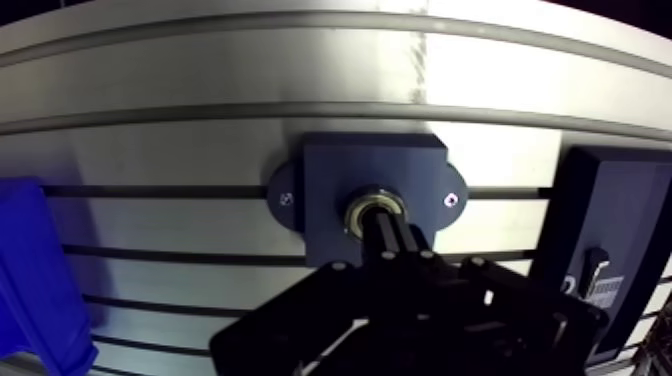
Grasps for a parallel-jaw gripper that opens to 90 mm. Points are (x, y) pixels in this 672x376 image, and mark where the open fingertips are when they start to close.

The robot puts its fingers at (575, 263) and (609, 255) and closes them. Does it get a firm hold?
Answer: Yes

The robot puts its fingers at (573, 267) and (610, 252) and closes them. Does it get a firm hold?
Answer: Yes

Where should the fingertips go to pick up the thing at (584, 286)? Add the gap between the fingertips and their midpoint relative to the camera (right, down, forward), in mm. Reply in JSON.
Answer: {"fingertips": [[570, 276], [611, 249]], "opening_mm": 42, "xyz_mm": [212, 56, 243]}

